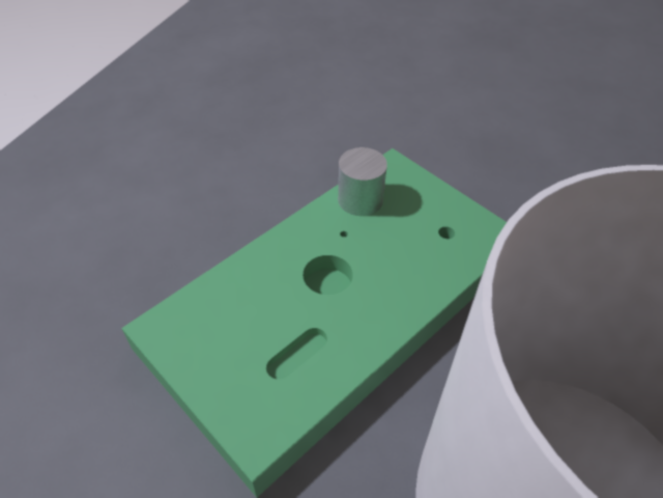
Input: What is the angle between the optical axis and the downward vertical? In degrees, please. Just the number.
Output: 40
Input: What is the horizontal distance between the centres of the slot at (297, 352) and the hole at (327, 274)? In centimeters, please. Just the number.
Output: 5.2
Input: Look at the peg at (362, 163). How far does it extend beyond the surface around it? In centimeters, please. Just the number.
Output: 3.0
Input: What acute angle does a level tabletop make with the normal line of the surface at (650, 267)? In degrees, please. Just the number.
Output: 0
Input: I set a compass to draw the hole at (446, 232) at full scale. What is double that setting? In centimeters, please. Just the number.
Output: 1.0
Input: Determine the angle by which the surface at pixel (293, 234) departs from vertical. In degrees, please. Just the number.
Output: 90
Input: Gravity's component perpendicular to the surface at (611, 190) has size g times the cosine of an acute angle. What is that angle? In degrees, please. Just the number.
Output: 90
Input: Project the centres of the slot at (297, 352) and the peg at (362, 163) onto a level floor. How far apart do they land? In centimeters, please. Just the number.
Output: 11.3
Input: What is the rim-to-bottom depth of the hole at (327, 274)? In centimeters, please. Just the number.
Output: 1.3
